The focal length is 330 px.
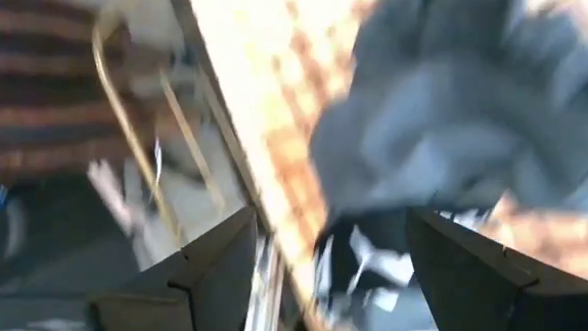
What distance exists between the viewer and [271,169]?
29.8cm

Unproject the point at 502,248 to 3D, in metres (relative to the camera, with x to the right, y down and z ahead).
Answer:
(0.047, 0.019, 0.073)

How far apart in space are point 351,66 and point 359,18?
3.3 centimetres

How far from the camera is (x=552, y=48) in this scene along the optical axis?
11.5cm

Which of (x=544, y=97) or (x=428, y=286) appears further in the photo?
(x=544, y=97)

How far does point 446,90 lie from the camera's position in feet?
0.468

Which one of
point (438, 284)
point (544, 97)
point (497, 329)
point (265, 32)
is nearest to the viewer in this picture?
point (497, 329)

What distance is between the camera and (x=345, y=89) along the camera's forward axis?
246 mm

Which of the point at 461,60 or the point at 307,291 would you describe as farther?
the point at 307,291

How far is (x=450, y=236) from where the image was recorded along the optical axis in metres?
0.080

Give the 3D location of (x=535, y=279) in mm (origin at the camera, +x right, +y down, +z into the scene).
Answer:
(44, 21, 59)

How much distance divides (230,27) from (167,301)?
270 mm

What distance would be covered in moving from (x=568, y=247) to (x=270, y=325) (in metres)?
0.229

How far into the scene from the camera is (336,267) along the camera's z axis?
162 millimetres

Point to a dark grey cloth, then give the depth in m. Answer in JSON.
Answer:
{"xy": [462, 110], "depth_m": 0.137}

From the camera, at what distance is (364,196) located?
0.521 feet

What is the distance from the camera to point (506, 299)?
0.198 feet

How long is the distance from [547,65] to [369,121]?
7.2 centimetres
